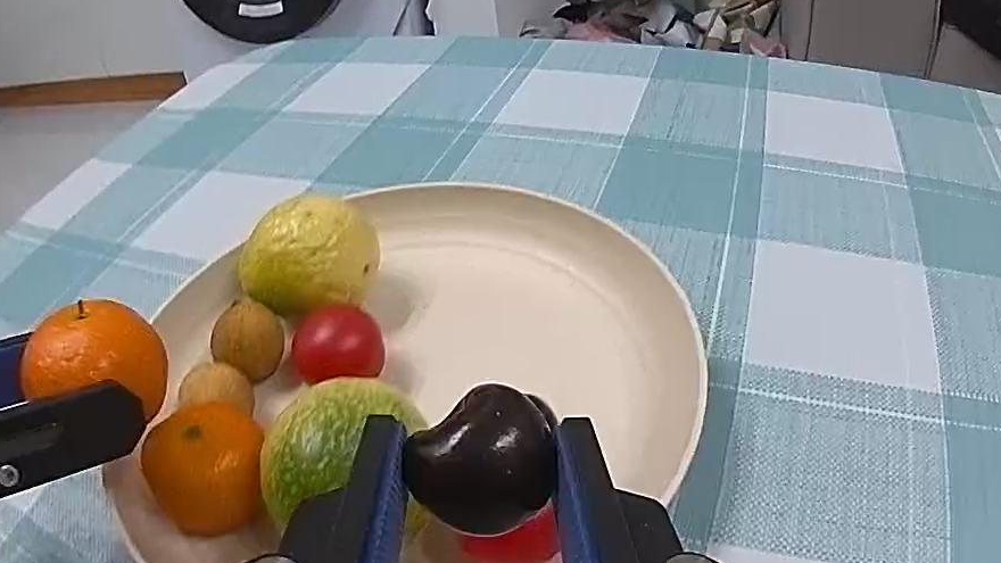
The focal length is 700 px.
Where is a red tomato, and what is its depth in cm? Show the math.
Location: (339, 340)
Endpoints: (290, 347), (381, 338)
Span in the image = sqrt((381 - 290)^2 + (347 - 338)^2) = 91 px
Physical span ≈ 3.1 cm
Depth = focal length * physical span / span in the image = 700 * 3.1 / 91 = 23.8 cm
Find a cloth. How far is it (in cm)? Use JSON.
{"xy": [984, 397], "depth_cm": 19.9}
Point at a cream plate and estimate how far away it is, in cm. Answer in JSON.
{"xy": [522, 289], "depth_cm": 26.5}
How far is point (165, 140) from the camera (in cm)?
43.5
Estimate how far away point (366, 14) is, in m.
1.222
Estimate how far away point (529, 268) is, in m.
0.270
